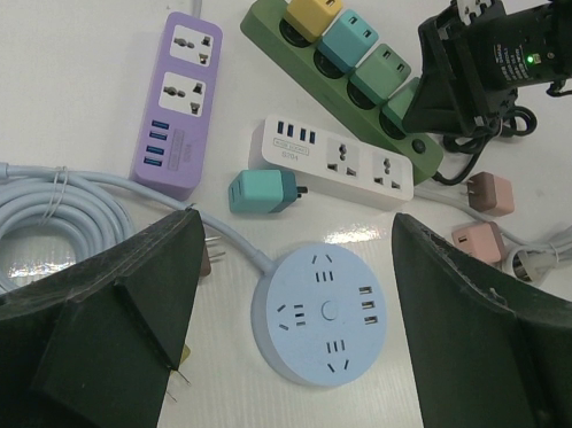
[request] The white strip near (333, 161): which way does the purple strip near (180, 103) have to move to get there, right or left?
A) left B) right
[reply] B) right
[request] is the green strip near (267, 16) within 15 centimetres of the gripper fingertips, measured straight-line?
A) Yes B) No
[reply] B) No
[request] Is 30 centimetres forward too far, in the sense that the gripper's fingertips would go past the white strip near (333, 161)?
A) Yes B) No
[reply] A) Yes
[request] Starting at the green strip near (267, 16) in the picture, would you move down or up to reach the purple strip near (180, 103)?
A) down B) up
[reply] A) down
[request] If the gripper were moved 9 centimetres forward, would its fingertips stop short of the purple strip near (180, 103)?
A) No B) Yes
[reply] B) Yes
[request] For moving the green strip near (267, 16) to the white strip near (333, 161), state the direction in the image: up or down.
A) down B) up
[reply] A) down
